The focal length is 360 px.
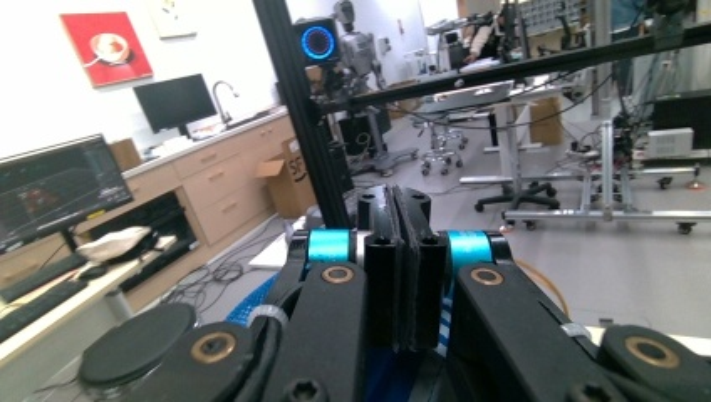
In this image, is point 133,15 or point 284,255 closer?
point 284,255

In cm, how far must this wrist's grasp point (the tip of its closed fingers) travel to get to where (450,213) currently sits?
236.0

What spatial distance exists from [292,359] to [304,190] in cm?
294.1

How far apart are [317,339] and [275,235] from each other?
2.823 meters

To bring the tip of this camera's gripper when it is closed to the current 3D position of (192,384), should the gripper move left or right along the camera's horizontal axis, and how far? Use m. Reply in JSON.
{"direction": "left", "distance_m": 0.032}

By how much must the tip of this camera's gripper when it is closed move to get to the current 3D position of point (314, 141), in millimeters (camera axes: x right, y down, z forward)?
(-151, -213, 1186)

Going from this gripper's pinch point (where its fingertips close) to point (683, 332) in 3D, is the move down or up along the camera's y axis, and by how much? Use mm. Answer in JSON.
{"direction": "down", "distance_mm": 431}

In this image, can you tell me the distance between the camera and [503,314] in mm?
61

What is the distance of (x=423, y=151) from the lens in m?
3.553

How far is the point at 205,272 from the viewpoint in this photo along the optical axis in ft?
8.343

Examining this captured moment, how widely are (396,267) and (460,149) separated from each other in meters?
3.674

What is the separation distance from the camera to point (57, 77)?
7.731 ft

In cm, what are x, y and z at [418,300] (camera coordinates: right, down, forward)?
(1.5, 2.4, 8.6)

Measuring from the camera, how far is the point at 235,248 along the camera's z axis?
278.6cm

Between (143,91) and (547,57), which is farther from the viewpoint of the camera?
(143,91)

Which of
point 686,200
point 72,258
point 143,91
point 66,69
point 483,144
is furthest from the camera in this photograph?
point 483,144

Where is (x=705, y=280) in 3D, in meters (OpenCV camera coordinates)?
(1.318, 0.306, 1.354)

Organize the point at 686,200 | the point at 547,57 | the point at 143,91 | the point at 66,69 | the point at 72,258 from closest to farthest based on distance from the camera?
the point at 547,57, the point at 72,258, the point at 686,200, the point at 66,69, the point at 143,91

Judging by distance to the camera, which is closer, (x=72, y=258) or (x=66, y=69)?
(x=72, y=258)

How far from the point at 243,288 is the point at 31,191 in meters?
1.154

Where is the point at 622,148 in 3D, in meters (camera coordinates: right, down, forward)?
(1.583, -0.301, 2.116)

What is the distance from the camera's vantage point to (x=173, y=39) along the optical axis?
2964 millimetres

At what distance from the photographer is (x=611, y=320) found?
129.5 centimetres

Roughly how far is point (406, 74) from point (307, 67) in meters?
4.102

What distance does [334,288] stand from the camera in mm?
68

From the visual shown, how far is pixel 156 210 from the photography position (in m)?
2.457
